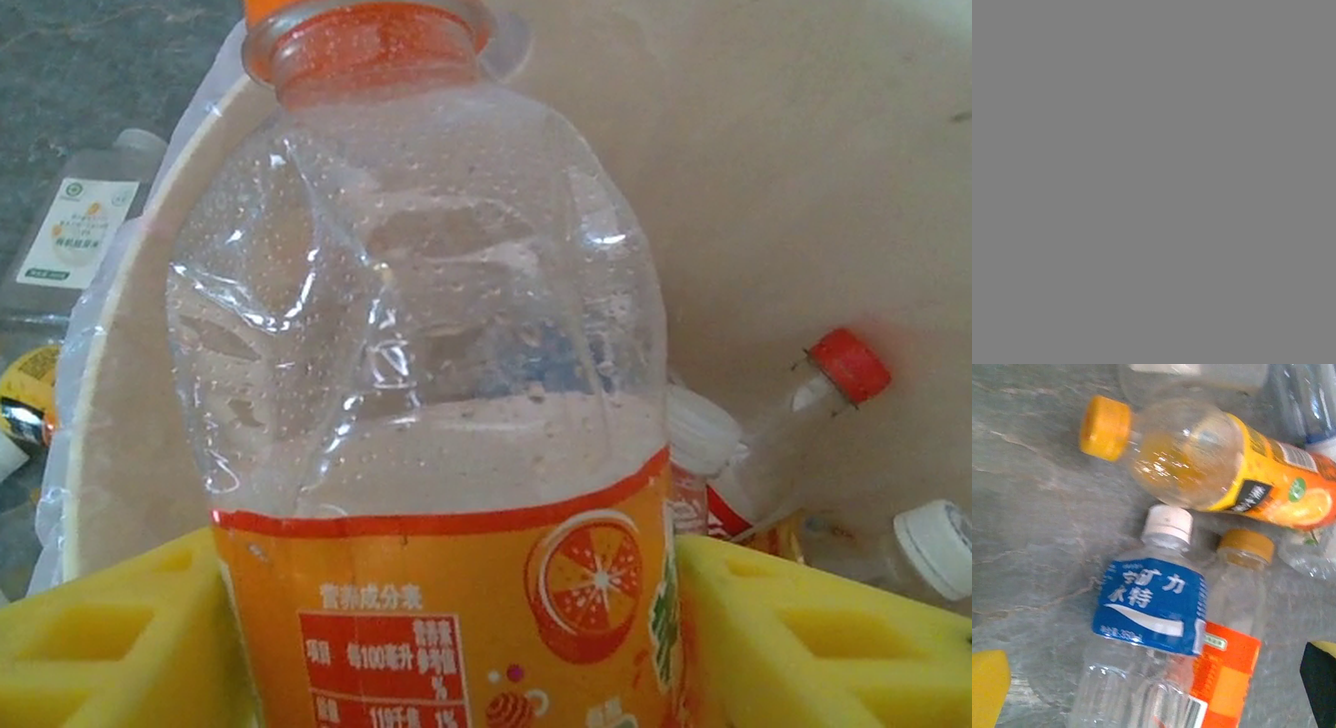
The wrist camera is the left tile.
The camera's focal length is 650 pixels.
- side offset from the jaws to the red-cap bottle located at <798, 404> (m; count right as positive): 0.139
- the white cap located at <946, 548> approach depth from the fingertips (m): 0.093
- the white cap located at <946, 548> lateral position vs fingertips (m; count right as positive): 0.160
